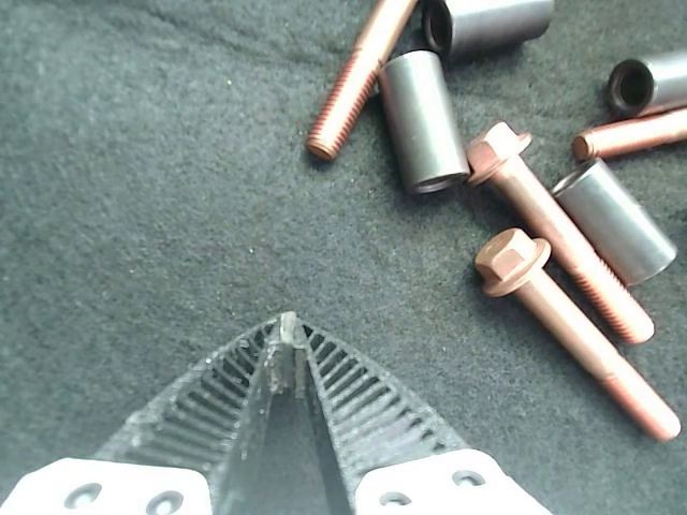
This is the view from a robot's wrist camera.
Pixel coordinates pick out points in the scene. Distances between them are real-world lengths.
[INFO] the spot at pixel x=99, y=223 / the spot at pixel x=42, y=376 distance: 4 cm
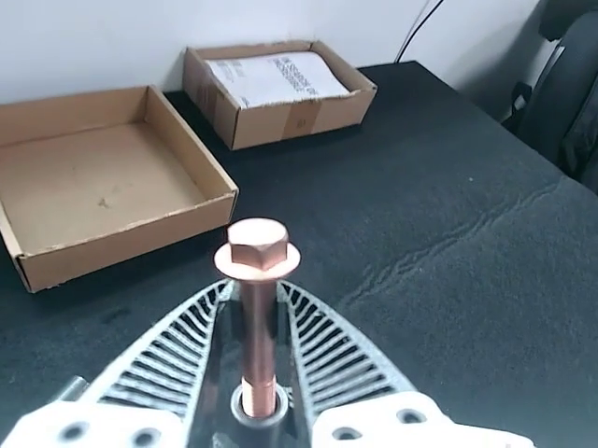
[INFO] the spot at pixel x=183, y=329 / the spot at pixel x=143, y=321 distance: 20 cm
